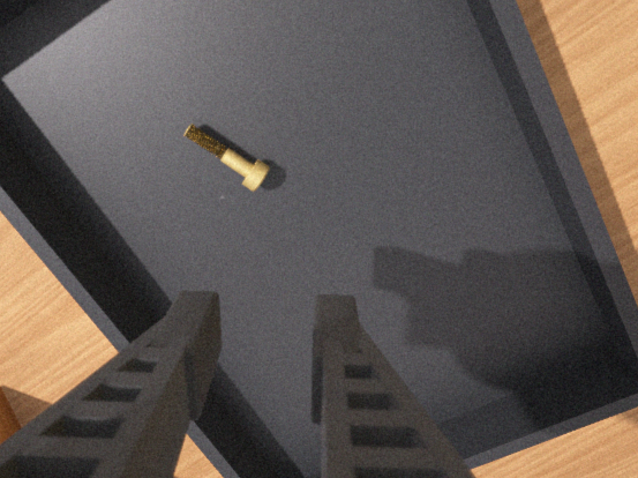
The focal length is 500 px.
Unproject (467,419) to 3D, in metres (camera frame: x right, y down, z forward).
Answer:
(0.058, 0.071, 0.198)

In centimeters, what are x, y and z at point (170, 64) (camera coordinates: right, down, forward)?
(-4.6, -5.4, 15.3)

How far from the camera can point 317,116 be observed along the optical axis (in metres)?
0.158

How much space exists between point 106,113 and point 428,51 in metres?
0.103

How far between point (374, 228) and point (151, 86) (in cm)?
8.6

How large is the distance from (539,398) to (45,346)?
19.2cm

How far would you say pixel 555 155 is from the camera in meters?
0.141

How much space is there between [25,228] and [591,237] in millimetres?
171

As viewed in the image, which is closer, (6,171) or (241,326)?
(6,171)

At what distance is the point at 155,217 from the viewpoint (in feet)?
0.565

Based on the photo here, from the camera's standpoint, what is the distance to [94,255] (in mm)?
172

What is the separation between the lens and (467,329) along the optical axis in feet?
0.614

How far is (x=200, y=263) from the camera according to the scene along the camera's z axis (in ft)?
0.586

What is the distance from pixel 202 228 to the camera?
17.3 cm

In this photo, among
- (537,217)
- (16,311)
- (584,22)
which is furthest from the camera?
(16,311)

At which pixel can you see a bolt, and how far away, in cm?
(230,158), 15.7 cm

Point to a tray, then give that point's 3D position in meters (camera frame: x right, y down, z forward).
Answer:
[351, 199], at (0.011, -0.013, 0.169)

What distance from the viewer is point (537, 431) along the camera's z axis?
178mm
